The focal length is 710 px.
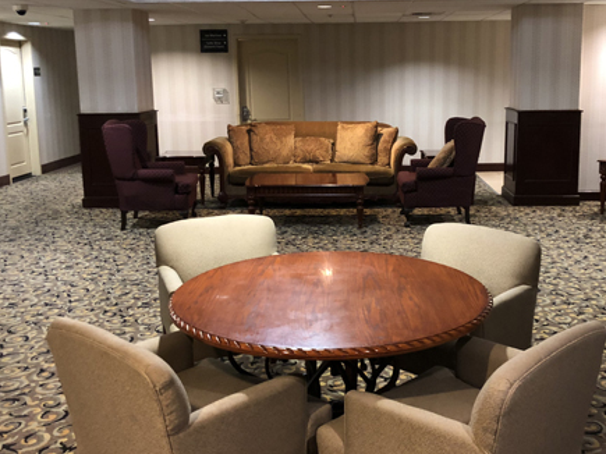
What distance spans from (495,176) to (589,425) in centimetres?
855

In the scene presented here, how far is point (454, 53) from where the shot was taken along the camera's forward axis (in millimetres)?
11745

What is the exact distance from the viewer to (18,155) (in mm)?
12066

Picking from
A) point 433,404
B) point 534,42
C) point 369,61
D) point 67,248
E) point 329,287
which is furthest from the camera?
point 369,61

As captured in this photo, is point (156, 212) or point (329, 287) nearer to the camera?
point (329, 287)

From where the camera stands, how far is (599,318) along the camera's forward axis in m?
4.73

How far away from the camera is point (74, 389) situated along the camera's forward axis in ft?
8.02

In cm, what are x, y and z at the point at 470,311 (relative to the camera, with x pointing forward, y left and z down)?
(271, -65, 33)

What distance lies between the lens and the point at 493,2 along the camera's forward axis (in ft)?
26.8

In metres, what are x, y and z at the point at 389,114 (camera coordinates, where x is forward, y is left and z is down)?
(12.15, -1.50, -1.94)

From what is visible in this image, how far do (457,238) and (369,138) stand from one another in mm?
5574

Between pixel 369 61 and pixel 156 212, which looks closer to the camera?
pixel 156 212

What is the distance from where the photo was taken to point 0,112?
37.2 ft

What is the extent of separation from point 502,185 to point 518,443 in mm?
8696

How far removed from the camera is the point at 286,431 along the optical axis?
2.44 m

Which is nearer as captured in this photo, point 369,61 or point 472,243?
point 472,243

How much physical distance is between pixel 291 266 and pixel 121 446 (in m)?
1.26

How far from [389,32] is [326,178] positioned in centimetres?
484

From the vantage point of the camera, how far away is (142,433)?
226 cm

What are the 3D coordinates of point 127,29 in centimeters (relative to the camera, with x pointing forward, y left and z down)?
(875, 213, -241)

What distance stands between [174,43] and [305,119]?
2.61 metres

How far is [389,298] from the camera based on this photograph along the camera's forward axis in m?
2.87

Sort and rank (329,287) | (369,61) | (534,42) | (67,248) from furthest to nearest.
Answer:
(369,61)
(534,42)
(67,248)
(329,287)
